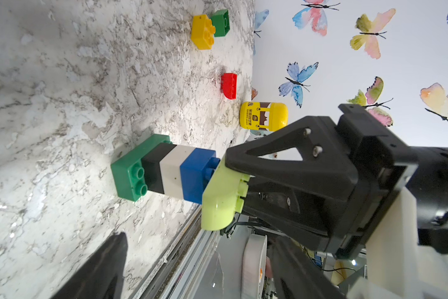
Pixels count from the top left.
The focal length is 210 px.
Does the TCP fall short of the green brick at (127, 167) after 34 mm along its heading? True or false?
True.
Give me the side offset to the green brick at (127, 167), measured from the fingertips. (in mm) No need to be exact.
Left by 56 mm.
